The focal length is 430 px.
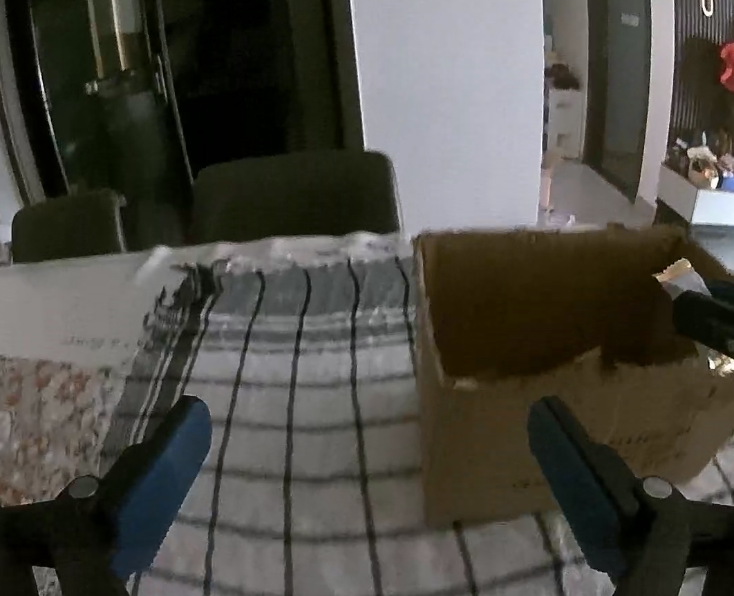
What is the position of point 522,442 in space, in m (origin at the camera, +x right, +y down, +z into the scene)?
(0.081, 0.076, 0.203)

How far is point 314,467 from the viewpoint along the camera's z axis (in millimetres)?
320

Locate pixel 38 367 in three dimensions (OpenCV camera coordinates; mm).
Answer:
(-441, 97, 440)

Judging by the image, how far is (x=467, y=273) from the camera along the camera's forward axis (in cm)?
31.0

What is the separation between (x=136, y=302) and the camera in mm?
550

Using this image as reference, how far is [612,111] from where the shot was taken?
2612mm

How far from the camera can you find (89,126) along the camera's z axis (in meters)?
1.389

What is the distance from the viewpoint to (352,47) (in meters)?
1.128

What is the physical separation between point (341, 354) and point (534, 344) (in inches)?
7.53

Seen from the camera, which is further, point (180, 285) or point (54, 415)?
point (180, 285)

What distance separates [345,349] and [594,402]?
28.7cm

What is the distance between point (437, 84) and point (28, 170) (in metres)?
1.762

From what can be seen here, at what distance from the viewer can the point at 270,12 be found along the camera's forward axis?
122.7 cm

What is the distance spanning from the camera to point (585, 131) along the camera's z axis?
9.937 feet

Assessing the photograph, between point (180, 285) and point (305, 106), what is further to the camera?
point (305, 106)

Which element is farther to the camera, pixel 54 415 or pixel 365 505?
pixel 54 415

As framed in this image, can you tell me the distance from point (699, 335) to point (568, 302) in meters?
0.200

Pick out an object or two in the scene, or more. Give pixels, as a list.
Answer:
- dark slatted wall [700, 43]
